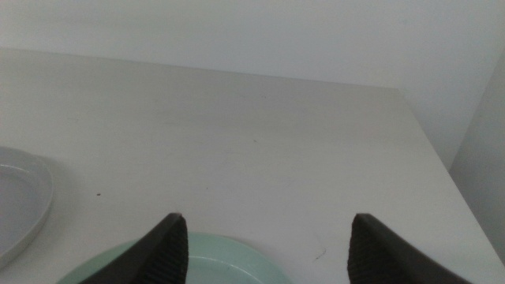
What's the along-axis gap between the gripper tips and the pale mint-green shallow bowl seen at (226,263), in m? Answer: 0.128 metres.
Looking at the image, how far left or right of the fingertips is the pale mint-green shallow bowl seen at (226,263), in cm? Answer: 2.7 centimetres left.
